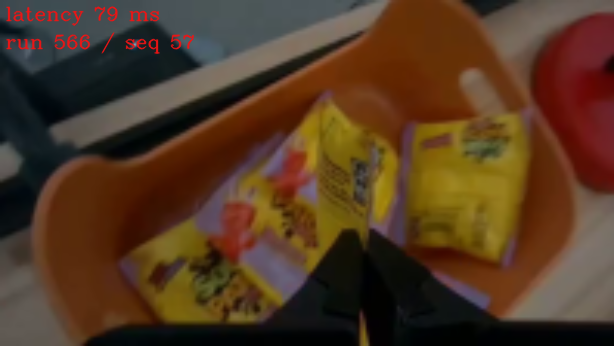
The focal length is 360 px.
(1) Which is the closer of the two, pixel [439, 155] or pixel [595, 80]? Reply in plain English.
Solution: Pixel [439, 155] is closest.
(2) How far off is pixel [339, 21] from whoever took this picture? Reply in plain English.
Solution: Estimated at 24.4 centimetres.
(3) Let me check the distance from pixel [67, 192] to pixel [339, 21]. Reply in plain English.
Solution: About 19.4 centimetres, straight-line.
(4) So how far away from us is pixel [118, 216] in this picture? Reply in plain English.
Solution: Depth: 15.2 centimetres.
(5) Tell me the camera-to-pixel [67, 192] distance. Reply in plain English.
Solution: Depth: 11.7 centimetres.
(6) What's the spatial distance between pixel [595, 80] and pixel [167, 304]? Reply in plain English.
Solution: It comes to 32.4 centimetres.
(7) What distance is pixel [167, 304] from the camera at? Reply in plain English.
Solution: Maybe 15.5 centimetres.
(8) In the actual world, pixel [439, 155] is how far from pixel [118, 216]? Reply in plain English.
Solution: Around 16.3 centimetres.
